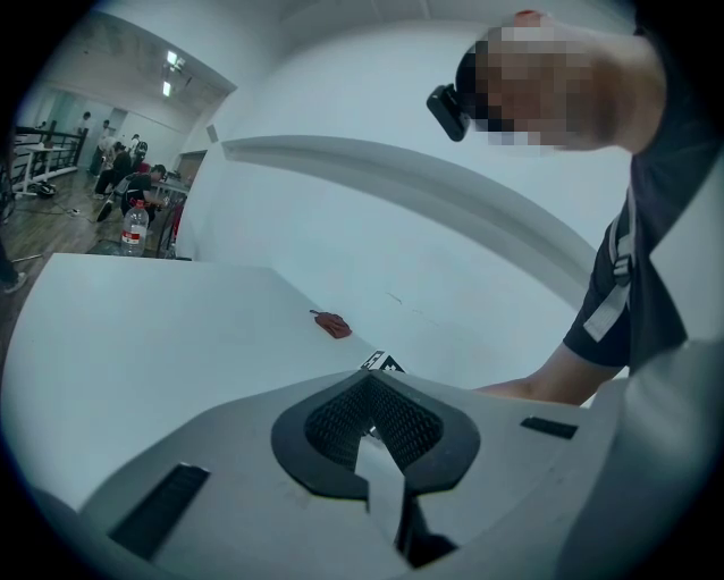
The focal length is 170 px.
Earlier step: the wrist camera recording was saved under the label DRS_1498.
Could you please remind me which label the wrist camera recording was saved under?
The wrist camera recording was saved under the label DRS_1498.
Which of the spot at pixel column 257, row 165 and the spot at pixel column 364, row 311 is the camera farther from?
the spot at pixel column 257, row 165
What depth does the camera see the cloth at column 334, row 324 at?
0.654 metres
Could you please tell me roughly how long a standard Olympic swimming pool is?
A standard Olympic swimming pool is 50 metres long.
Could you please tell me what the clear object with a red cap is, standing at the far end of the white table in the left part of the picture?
A plastic bottle
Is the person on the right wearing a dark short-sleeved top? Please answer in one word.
Yes
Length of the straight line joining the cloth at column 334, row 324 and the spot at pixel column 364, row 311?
0.132 metres
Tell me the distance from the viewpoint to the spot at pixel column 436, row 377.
0.577 metres
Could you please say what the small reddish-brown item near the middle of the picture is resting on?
The small reddish-brown item is on the white table.
